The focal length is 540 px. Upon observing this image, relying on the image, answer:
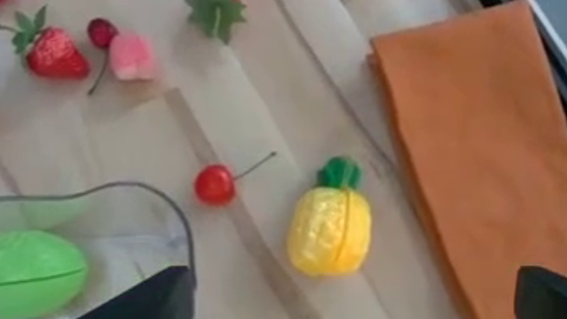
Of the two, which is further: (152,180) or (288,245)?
(152,180)

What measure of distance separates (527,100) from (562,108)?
26 millimetres

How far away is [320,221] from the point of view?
31.0 cm

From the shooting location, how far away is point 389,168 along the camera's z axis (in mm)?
368

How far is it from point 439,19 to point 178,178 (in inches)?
8.76

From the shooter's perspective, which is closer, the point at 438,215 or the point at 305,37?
the point at 438,215

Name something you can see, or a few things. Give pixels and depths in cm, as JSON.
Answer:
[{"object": "cherry", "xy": [216, 183], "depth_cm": 33.6}, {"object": "small yellow pineapple", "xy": [333, 230], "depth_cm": 30.8}, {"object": "folded orange cloth", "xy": [496, 168], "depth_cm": 36.1}]

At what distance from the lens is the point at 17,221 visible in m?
0.34

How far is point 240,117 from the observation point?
37.0 centimetres

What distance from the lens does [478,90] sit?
370 millimetres

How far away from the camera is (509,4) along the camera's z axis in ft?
1.24

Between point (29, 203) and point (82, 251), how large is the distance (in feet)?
0.15

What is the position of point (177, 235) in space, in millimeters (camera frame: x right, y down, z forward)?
(-66, 48, 345)

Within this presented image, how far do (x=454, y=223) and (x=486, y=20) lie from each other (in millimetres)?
144

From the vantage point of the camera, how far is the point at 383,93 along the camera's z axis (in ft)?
1.24

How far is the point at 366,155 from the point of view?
1.212ft

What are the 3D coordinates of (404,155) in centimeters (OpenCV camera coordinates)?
(8.2, -0.3, 35.9)

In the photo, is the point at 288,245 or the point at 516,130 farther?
the point at 516,130
